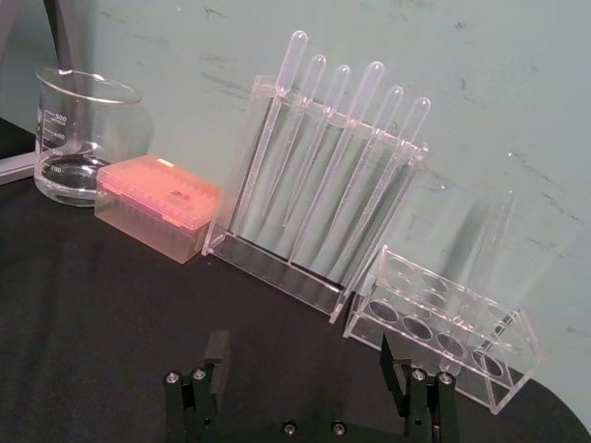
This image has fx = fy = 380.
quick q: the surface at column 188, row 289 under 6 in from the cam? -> No.
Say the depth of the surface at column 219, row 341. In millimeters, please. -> 152 mm.
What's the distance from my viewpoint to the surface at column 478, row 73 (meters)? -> 0.329 m.
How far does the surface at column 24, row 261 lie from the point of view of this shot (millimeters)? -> 302 mm.
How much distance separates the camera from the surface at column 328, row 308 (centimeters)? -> 39.2 cm.
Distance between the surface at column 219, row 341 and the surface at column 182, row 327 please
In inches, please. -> 6.5 in.
